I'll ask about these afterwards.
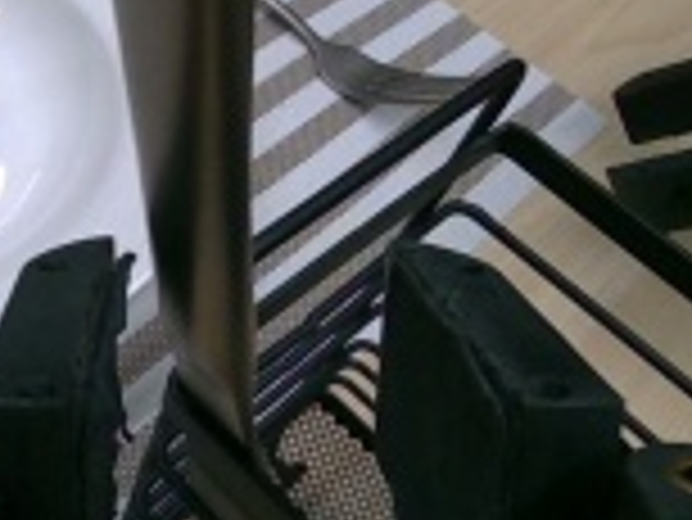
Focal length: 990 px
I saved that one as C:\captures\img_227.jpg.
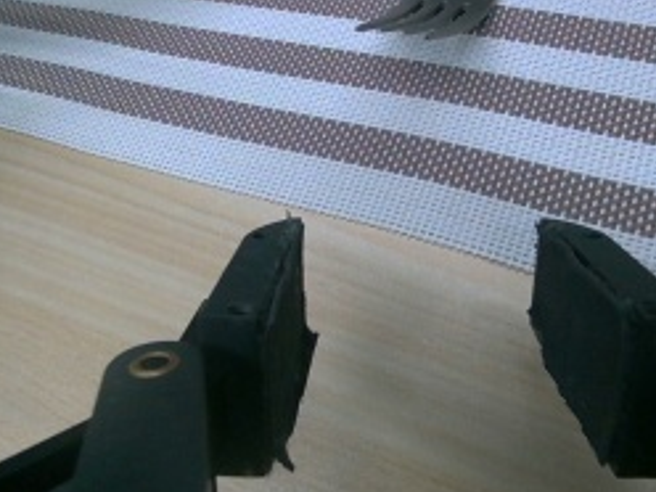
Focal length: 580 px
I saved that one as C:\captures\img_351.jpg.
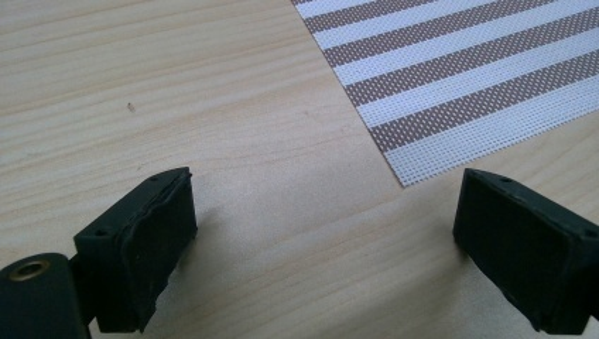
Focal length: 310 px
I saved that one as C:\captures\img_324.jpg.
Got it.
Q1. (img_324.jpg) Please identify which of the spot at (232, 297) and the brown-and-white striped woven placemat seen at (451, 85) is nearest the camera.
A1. The closer one is the spot at (232, 297).

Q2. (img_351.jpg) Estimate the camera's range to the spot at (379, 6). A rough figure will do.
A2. 16cm from the camera.

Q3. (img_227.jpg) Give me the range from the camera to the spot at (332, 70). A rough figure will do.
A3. It's about 36cm away.

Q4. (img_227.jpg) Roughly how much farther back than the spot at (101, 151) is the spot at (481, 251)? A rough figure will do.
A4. 5cm.

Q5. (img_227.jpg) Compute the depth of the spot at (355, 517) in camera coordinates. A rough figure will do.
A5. 26cm from the camera.

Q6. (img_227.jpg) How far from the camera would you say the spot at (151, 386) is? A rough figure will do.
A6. Maybe 27cm.

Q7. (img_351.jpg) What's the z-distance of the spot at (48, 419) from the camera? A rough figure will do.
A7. 14cm, roughly.

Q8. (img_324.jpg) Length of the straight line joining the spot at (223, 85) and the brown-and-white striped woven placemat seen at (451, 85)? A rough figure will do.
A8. ~10cm

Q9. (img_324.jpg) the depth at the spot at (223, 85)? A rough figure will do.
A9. Depth: 13cm.

